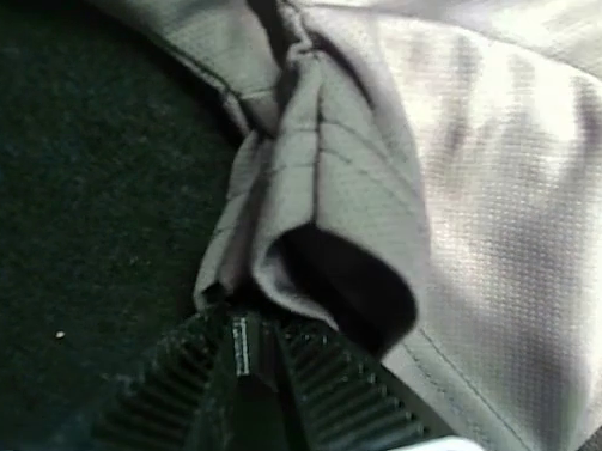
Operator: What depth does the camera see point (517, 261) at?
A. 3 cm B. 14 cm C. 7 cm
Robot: B.
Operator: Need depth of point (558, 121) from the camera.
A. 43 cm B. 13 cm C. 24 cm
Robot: B.
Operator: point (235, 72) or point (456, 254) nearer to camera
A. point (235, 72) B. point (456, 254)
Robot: A.
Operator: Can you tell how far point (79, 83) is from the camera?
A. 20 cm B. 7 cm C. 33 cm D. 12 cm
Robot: D.
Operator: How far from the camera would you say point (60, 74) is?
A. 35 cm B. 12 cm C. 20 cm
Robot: B.
